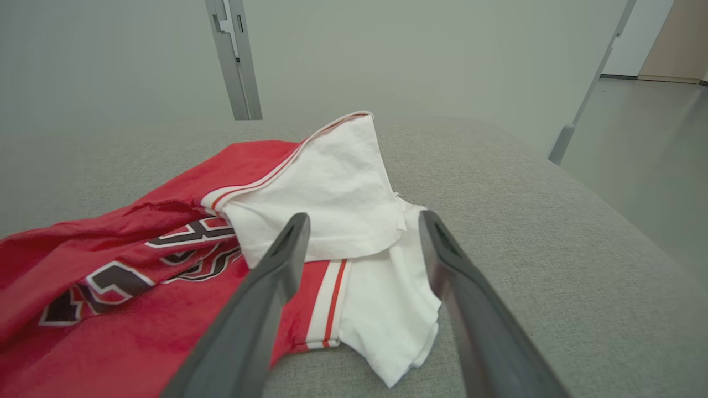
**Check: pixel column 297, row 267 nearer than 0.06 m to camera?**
No.

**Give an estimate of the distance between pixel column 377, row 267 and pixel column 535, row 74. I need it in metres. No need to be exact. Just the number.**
0.84

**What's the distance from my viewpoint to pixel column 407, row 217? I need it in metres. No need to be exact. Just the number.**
0.22

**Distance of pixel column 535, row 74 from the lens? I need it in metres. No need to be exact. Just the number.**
0.76

